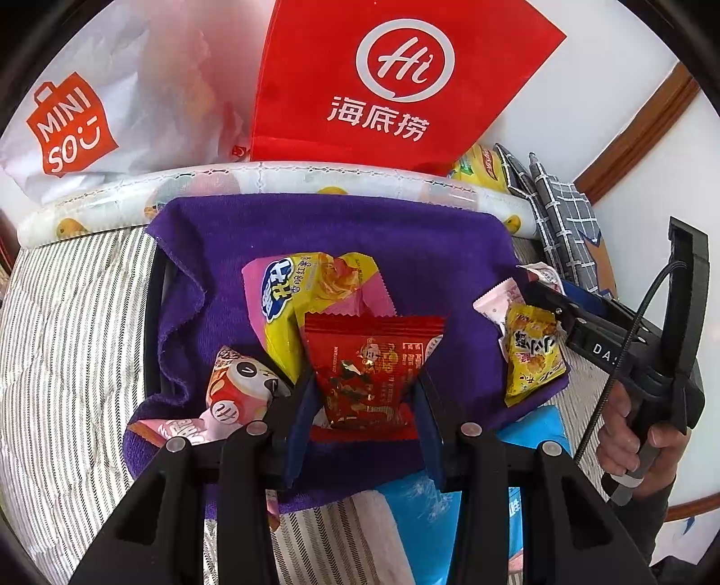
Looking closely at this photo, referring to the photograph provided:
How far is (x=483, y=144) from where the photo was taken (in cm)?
37.4

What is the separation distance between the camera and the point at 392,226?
0.825ft

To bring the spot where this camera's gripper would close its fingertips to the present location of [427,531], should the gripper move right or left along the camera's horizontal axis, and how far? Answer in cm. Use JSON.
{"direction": "right", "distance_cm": 3.0}

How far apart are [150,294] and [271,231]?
10.7cm

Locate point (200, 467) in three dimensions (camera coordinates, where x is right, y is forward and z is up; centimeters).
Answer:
(-4.8, 6.1, -4.7)

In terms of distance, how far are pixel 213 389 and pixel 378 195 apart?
20.1 cm

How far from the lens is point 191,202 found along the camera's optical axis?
166mm

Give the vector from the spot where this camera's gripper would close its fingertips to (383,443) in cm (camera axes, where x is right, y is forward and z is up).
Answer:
(1.2, 3.2, -5.4)

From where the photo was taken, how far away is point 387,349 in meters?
0.102

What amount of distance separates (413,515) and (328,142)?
0.290 m

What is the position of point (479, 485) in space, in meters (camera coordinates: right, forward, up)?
(0.027, 0.052, -0.043)

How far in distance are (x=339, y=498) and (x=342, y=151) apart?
27.9cm

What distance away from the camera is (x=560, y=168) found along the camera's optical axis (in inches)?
17.40

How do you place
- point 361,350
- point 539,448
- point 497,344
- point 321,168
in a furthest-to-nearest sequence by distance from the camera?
point 497,344, point 321,168, point 361,350, point 539,448

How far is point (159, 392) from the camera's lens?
0.367 feet

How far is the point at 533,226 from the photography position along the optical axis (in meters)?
0.338

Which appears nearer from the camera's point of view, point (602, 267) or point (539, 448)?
point (539, 448)

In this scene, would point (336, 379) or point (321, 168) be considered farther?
point (321, 168)

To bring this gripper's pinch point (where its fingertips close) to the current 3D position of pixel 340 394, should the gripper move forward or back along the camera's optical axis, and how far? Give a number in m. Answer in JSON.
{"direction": "back", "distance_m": 0.023}

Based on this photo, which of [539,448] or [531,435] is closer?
[539,448]

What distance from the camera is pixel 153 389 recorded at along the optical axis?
0.359 feet

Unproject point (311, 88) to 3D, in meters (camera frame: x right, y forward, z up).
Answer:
(-0.045, 0.173, 0.179)

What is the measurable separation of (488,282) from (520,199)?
172mm

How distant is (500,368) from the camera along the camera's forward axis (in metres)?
0.228

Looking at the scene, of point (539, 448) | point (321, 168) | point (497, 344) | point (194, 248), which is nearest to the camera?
point (539, 448)

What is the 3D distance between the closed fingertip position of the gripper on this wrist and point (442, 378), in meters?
0.098
